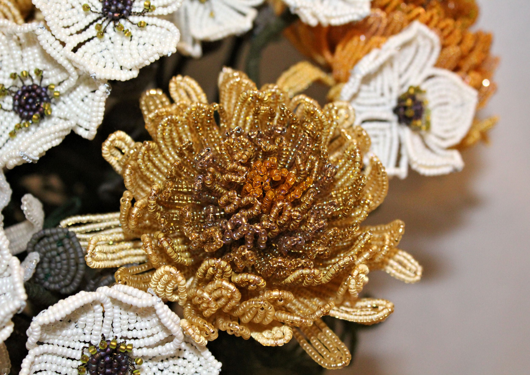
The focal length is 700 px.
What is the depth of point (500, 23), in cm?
32.5
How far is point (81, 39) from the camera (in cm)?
21.5
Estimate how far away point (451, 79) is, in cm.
25.9
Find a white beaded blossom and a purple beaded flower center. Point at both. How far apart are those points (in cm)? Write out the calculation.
White beaded blossom: at (395, 82), depth ≈ 25.5 cm
Purple beaded flower center: at (30, 101), depth ≈ 22.0 cm
Offset in the image plane ≈ 12.1 cm
Depth offset = 25.5 - 22.0 = 3.5 cm
Total distance = √(offset in the image plane² + depth offset²) = √(12.1² + 3.5²) = 12.6 cm
